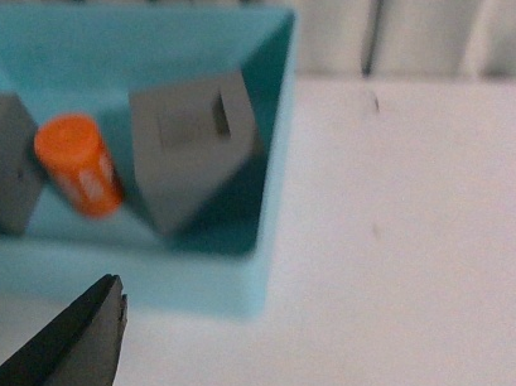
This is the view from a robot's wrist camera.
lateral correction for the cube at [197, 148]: Left.
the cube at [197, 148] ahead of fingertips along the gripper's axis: 24.9 cm.
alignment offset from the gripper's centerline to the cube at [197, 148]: 5.8 cm left, 10.3 cm down.
